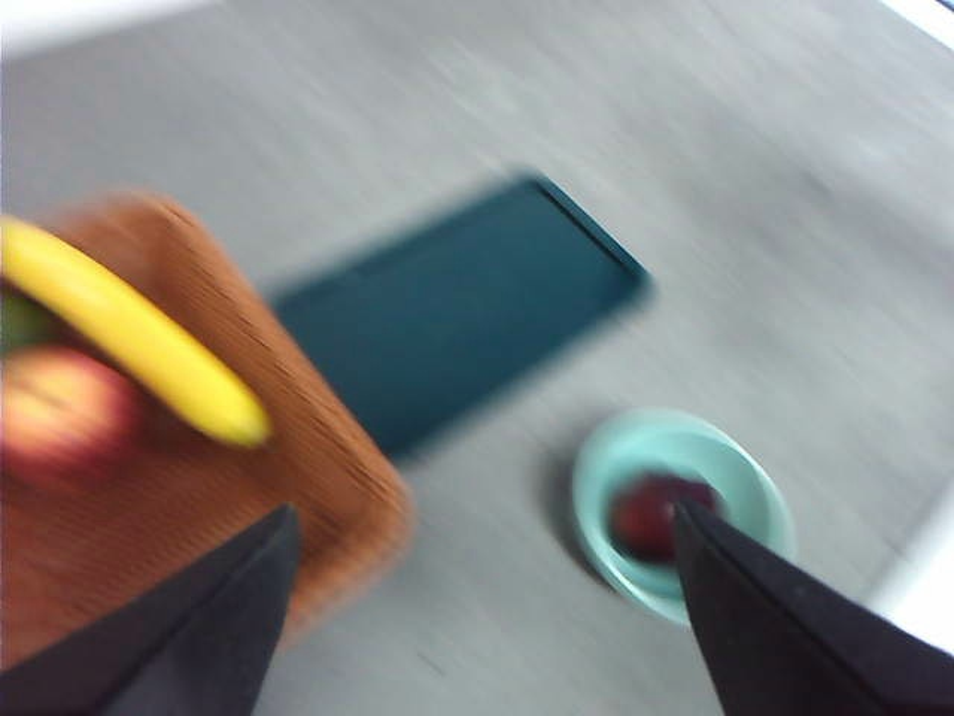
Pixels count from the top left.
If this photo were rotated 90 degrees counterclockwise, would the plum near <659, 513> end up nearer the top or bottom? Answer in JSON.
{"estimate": "top"}
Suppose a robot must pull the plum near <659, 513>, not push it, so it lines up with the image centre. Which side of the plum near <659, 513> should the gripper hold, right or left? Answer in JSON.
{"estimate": "left"}
